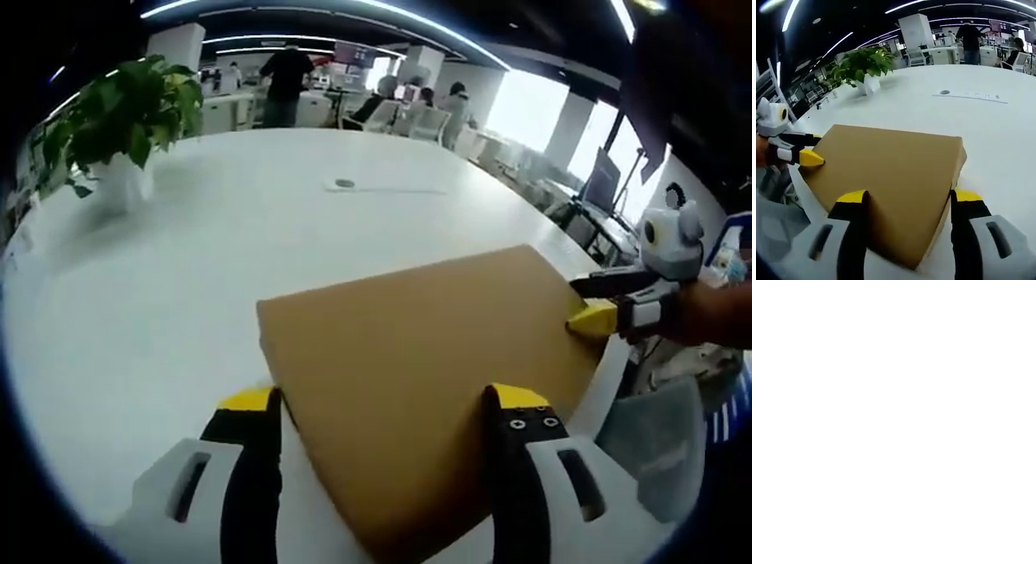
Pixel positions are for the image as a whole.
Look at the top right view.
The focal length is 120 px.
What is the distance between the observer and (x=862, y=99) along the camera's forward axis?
2.187 ft

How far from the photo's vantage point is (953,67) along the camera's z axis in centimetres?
69.2

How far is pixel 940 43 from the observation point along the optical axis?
381.7 centimetres

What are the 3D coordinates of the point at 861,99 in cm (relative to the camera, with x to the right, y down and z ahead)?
(-20.9, -23.8, 68.3)

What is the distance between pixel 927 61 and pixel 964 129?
326.6 cm

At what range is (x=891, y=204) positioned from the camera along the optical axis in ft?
0.34

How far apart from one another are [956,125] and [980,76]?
47.5cm

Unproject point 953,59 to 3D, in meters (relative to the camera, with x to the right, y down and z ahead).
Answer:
(1.457, -2.136, 2.455)

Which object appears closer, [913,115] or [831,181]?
[831,181]

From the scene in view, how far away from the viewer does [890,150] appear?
155 mm

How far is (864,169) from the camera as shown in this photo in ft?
0.48

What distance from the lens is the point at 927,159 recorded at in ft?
0.41

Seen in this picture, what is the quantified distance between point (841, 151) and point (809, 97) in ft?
21.81

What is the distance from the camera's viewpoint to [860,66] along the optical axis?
0.55 metres

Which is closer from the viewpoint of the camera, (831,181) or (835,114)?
(831,181)

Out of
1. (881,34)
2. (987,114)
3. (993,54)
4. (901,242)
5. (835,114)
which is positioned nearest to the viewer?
(901,242)

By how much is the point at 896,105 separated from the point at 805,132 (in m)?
0.65
